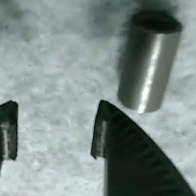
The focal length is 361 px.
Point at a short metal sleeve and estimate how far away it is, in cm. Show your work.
Position in the image: (148, 61)
Edges: (134, 110), (160, 9)
Size in pixels = sqrt((160 - 134)^2 + (110 - 9)^2) = 104 px
Physical size: about 3.9 cm
Depth = focal length * physical size / size in pixels = 361 * 3.9 / 104 = 13.5 cm
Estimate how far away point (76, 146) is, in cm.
16.6
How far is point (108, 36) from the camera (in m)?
0.141
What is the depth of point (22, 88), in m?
0.156
